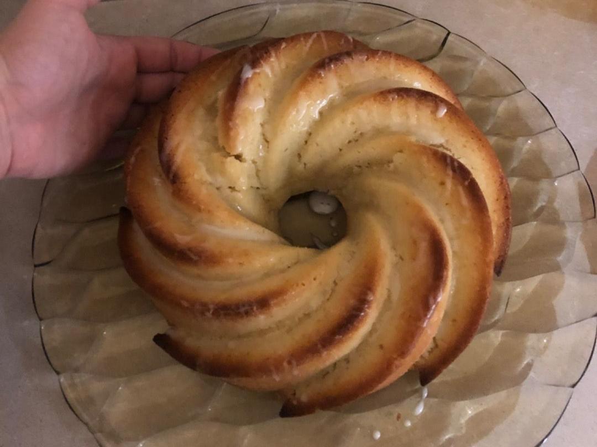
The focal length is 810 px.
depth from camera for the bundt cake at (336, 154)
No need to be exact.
0.51 m
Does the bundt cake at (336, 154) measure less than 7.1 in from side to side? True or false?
False
